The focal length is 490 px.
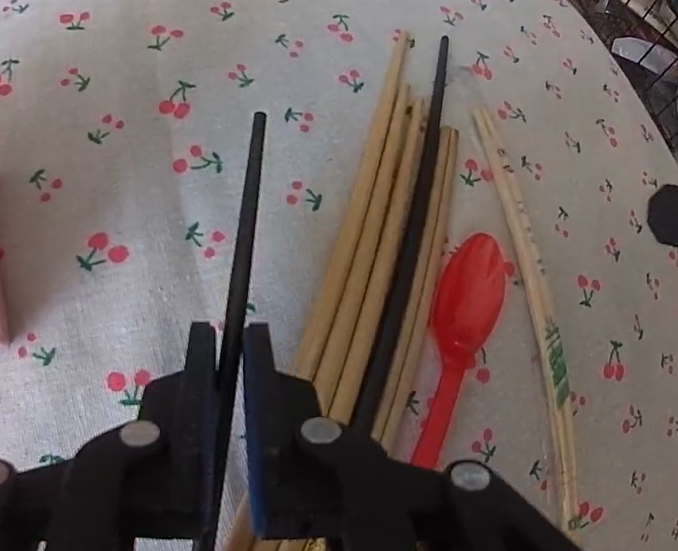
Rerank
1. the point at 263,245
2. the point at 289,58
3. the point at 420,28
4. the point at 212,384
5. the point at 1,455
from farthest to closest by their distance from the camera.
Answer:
the point at 420,28 > the point at 289,58 > the point at 263,245 > the point at 1,455 > the point at 212,384

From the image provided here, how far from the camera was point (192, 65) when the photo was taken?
17.3 centimetres

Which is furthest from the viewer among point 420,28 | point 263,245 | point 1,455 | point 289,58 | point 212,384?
point 420,28

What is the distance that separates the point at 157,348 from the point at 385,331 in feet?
0.241

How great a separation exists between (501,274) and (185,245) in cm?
11.2

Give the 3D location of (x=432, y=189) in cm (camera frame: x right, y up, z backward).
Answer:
(3.7, 3.2, -18.5)

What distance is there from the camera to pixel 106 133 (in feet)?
0.506

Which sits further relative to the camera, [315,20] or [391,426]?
[315,20]

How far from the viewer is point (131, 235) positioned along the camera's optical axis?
0.147m

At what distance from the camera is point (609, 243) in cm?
21.3

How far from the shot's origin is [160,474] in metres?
0.071

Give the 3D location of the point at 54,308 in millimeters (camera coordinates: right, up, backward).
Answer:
(-88, -12, -133)

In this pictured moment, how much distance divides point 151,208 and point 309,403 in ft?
0.312

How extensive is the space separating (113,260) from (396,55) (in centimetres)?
14.9

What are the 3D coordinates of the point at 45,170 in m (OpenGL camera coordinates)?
(-0.101, 0.036, -0.143)

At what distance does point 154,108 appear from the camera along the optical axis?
16.3 cm

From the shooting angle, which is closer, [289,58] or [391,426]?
[391,426]

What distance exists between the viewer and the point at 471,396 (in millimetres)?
168

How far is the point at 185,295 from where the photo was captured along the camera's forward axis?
0.486 ft

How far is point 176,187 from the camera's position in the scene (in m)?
0.157

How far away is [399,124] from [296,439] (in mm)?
142

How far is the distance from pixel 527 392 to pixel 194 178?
0.149 m
